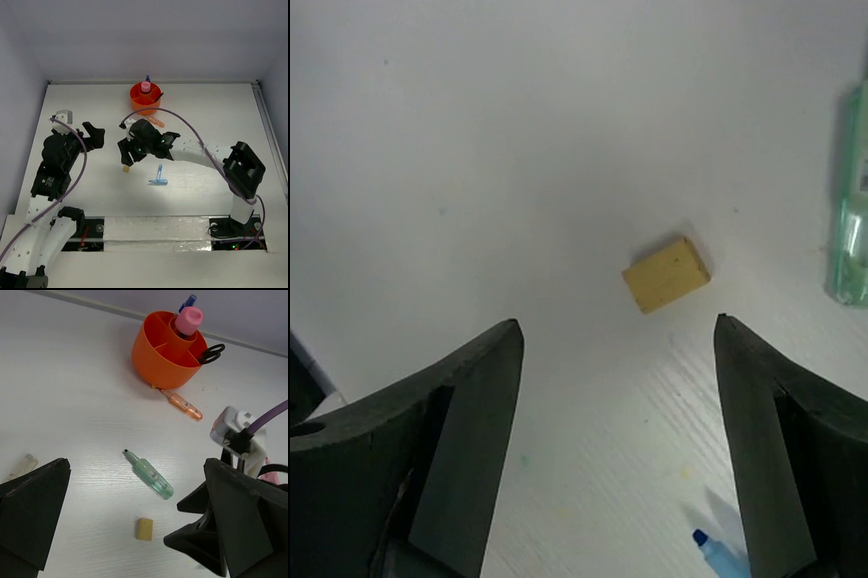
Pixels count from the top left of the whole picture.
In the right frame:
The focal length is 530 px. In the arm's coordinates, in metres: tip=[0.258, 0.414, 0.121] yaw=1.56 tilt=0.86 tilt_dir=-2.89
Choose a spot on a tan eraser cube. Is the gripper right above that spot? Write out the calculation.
Tan eraser cube: pixel (667, 274)
Going straight down, the gripper lands at: (680, 297)
Error right in the image ≈ -0.005 m
Error up in the image ≈ 0.011 m
Image right, in the arm's axes = (cos(yaw), sin(yaw)) = (cos(1.56), sin(1.56)) = (0.011, 1.000)
Image up, in the arm's axes = (-sin(yaw), cos(yaw)) = (-1.000, 0.011)
Move = error right × image right + error up × image up = -0.005 × (0.011, 1.000) + 0.011 × (-1.000, 0.011) = (-0.011, -0.005) m
New position = tip + move = (0.258, 0.414) + (-0.011, -0.005) = (0.247, 0.409) m
Length of the move = √((-0.011)² + (-0.005)²) = 0.012 m
Lined up (within 0.02 m)? 0.012 < 0.02, so yes
